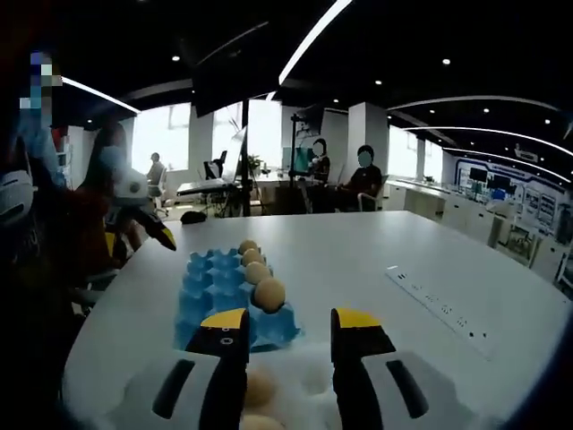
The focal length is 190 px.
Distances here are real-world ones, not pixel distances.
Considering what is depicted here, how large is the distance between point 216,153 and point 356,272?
15.834ft

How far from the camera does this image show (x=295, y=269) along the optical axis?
1.220ft

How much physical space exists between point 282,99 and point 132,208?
5.03m

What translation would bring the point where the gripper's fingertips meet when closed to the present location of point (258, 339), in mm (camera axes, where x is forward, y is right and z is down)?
(43, -45, 67)

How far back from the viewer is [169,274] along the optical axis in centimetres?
31.5

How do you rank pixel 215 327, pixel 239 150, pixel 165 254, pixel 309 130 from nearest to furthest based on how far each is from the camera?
1. pixel 215 327
2. pixel 165 254
3. pixel 239 150
4. pixel 309 130

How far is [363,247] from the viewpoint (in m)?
0.47

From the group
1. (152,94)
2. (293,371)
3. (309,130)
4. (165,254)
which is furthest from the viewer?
(152,94)

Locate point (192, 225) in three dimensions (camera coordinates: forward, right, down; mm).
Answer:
(605, -341, 10)

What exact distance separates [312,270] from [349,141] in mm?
4718

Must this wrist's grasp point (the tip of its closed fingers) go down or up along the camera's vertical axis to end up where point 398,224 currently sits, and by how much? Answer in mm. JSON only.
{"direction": "up", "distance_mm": 47}

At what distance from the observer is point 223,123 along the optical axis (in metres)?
4.18

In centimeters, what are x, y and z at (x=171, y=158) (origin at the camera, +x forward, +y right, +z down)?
(393.6, -301.6, -163.9)

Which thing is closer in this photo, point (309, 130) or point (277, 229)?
point (277, 229)

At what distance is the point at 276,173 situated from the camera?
10.383 feet

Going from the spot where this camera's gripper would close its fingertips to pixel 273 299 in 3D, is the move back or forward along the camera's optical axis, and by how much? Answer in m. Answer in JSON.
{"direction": "forward", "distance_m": 0.092}

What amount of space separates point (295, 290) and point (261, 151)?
4.55m

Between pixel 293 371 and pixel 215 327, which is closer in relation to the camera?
pixel 215 327

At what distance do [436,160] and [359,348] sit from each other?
801.2cm

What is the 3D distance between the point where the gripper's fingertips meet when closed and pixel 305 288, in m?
0.19

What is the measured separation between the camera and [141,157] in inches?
140.87

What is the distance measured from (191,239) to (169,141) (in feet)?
15.84

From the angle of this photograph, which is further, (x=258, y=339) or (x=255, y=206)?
(x=255, y=206)

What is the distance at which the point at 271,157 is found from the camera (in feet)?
14.81

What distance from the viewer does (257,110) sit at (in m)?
4.10

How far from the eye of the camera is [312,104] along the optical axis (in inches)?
169.60

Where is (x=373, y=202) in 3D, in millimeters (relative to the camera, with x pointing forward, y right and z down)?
(1979, 944, -230)
